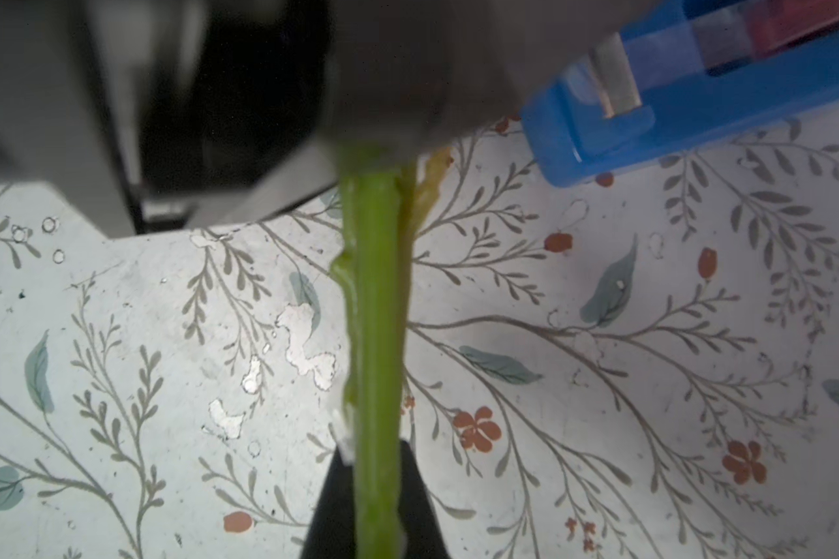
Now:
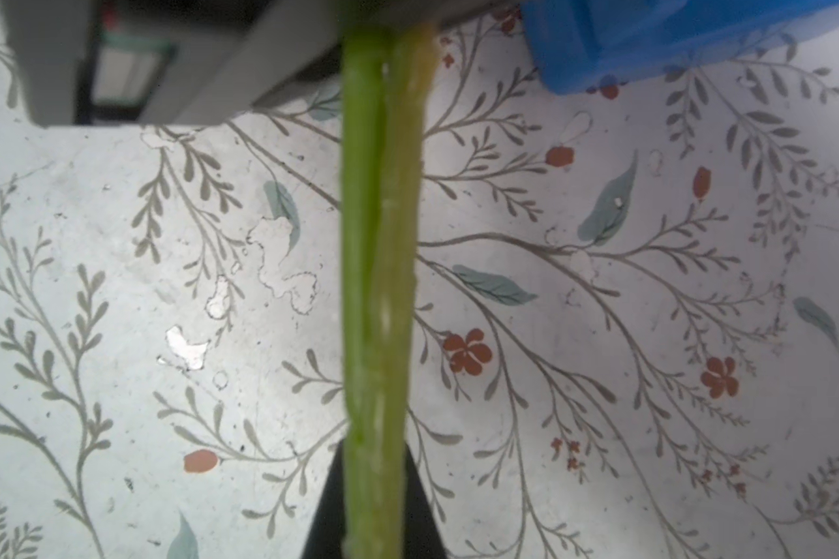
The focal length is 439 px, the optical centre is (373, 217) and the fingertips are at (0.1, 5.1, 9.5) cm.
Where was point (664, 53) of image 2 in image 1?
[650, 154]
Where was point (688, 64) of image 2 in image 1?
[683, 153]
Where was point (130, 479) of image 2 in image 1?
[179, 534]
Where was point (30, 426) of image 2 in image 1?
[101, 483]
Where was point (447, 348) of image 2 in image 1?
[457, 425]
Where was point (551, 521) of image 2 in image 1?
out of view
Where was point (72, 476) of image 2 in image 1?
[132, 529]
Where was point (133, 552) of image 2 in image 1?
out of view
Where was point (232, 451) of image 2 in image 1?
[264, 514]
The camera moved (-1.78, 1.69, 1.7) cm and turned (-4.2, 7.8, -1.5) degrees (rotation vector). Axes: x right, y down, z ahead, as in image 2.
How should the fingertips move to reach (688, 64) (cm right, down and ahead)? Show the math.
In image 1: (683, 153)
Lens distortion: small
With the camera's turn undone = (683, 153) rotated by (4.2, -7.8, 1.5) degrees = (606, 133)
Disparity in x = 606 - 688 = -82 px
Pixels from centre = 606 - 373 = 233 px
Depth = (focal length * move right - pixels from centre * move ahead) / disparity = (439 * (-1.78) - 233 * 1.7) / (-82) = (-781.42 - 396.1) / (-82) = -1177.52 / (-82) = 14.4 cm
Right of the camera ~ 10.4 cm
Down from the camera ~ -4.7 cm
From the fingertips = (right, down, depth) - fingertips = (10.4, -4.7, 14.4) - (0.1, 5.1, 9.5) = (10.3, -9.8, 4.9) cm
Between the fingers? no
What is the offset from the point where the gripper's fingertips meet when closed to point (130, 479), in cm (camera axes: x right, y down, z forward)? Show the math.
In image 1: (179, 534)
Lens distortion: small
With the camera's turn undone = (179, 534) rotated by (4.2, -7.8, 1.5) degrees = (106, 502)
Disparity in x = 106 - 130 = -24 px
Pixels from centre = 106 - 373 = -267 px
Depth = (focal length * move right - pixels from centre * move ahead) / disparity = (439 * (-1.78) - (-267) * 1.7) / (-24) = (-781.42 - (-453.9)) / (-24) = -327.52 / (-24) = 13.6 cm
Right of the camera ~ -7.6 cm
Down from the camera ~ 7.6 cm
From the fingertips = (right, down, depth) - fingertips = (-7.6, 7.6, 13.6) - (0.1, 5.1, 9.5) = (-7.7, 2.5, 4.1) cm
Between the fingers? no
